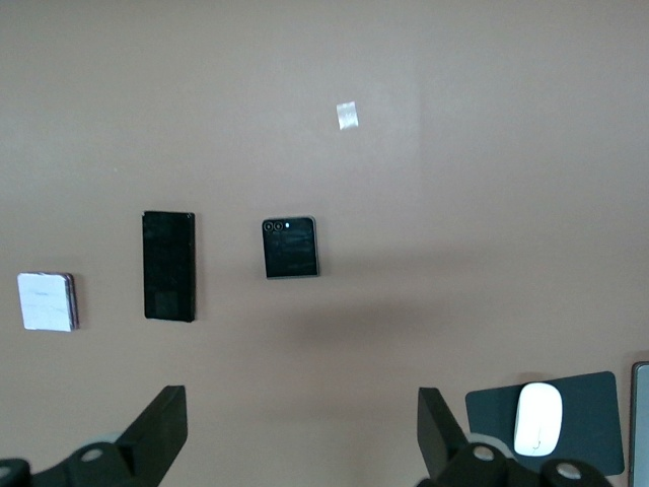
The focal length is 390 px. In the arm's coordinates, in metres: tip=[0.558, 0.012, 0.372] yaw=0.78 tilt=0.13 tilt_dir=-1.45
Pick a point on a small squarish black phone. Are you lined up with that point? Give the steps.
Small squarish black phone: at (289, 237)
Going straight down, the gripper lands at: (342, 239)
Offset right in the image: about -0.073 m
Offset up in the image: about 0.003 m
Image right, in the arm's axes = (cos(yaw), sin(yaw)) = (cos(0.78), sin(0.78)) = (0.711, 0.703)
Image up, in the arm's axes = (-sin(yaw), cos(yaw)) = (-0.703, 0.711)
Move = offset right * image right + offset up * image up = -0.073 * (0.711, 0.703) + 0.003 * (-0.703, 0.711) = (-0.054, -0.049) m
Target = tip + move = (0.558, 0.012) + (-0.054, -0.049) = (0.504, -0.037) m
Length of the move = sqrt((-0.054)^2 + (-0.049)^2) = 0.073 m
Lined up (within 0.02 m)? 0.073 >= 0.02, so no
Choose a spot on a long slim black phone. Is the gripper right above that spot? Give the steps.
Long slim black phone: at (167, 232)
Going straight down, the gripper lands at: (342, 239)
Offset right in the image: about -0.243 m
Offset up in the image: about 0.012 m
Image right, in the arm's axes = (cos(yaw), sin(yaw)) = (cos(0.78), sin(0.78)) = (0.711, 0.703)
Image up, in the arm's axes = (-sin(yaw), cos(yaw)) = (-0.703, 0.711)
Move = offset right * image right + offset up * image up = -0.243 * (0.711, 0.703) + 0.012 * (-0.703, 0.711) = (-0.181, -0.162) m
Target = tip + move = (0.558, 0.012) + (-0.181, -0.162) = (0.377, -0.150) m
Length of the move = sqrt((-0.181)^2 + (-0.162)^2) = 0.243 m
Lined up (within 0.02 m)? 0.243 >= 0.02, so no
